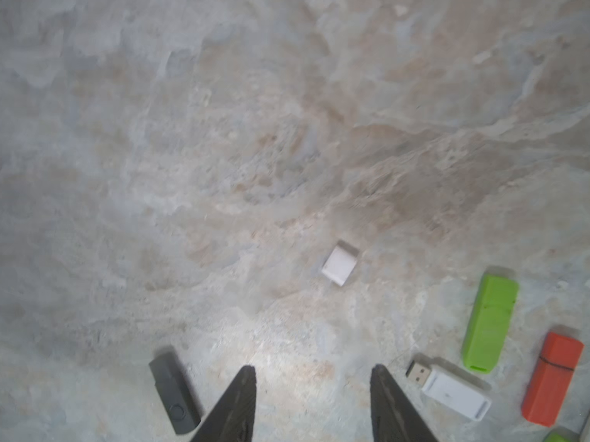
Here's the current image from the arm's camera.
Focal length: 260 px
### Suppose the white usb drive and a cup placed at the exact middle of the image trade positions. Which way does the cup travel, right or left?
Right.

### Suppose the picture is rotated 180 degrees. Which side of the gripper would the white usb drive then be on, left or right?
Left.

